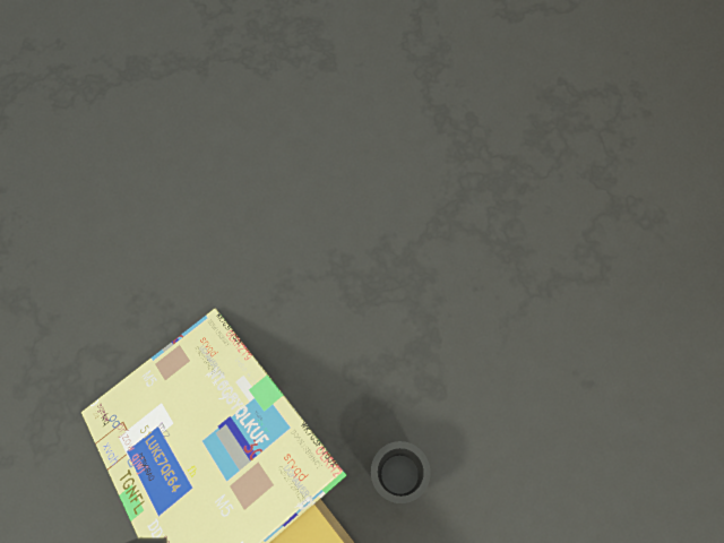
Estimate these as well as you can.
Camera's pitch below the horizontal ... 71 deg
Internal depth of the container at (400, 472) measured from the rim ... 3 cm
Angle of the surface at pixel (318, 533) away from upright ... 90 deg
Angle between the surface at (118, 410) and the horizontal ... 25 deg
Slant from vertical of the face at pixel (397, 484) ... 89 deg
